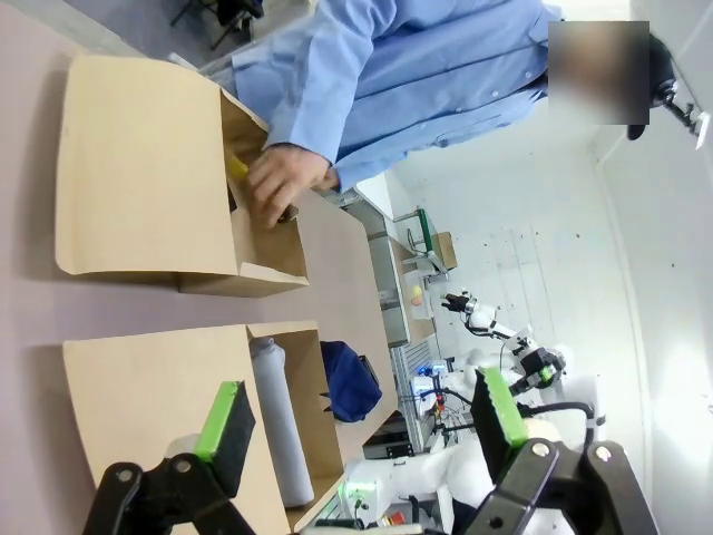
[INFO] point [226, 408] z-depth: 11.5 cm
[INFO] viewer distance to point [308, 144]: 51.1 cm
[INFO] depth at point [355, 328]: 97.2 cm
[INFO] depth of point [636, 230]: 298.3 cm
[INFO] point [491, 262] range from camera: 367.3 cm
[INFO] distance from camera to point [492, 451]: 10.8 cm
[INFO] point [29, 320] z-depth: 24.4 cm
